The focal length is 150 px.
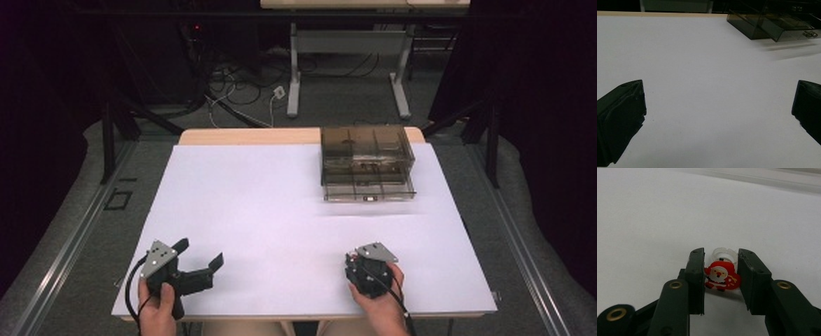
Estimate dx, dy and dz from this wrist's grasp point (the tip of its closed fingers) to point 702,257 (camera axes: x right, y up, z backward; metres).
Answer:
(-0.012, 0.004, 0.029)

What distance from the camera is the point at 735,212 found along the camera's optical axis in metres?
0.147

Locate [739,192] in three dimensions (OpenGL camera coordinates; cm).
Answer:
(3.3, 6.4, -16.3)

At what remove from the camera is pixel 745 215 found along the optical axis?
14.6 cm

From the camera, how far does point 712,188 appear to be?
168mm

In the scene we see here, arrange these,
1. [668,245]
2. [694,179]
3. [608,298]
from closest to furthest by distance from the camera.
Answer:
[608,298]
[668,245]
[694,179]

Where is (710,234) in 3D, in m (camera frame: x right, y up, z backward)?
(0.001, 0.015, -0.133)

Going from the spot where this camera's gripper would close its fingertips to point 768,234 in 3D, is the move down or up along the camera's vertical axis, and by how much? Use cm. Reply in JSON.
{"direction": "up", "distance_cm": 2.2}

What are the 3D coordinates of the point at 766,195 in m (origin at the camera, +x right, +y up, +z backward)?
(0.061, 0.060, -0.161)

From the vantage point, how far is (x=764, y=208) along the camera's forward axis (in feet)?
0.493

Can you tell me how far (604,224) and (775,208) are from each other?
0.536 feet

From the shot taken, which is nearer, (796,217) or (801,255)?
(801,255)

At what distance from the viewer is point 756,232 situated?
0.442 ft

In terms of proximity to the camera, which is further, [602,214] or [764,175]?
[764,175]

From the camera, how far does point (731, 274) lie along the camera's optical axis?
3.34 inches

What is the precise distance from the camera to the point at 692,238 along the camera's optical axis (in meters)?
0.131

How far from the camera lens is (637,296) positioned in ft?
0.341

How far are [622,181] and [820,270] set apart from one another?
0.717 feet

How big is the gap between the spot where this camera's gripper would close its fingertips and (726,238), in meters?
0.027

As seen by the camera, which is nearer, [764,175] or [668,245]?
[668,245]

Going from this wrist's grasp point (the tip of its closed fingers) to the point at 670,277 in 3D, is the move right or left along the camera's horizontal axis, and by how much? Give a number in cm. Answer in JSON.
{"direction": "left", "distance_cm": 3.7}

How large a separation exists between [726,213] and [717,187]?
0.041 meters

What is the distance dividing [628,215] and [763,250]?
0.420 feet

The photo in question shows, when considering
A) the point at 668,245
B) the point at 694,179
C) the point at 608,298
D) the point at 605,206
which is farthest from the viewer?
the point at 694,179

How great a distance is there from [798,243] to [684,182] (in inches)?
5.31

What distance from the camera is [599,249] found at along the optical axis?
12.5 centimetres

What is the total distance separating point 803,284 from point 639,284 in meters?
0.118
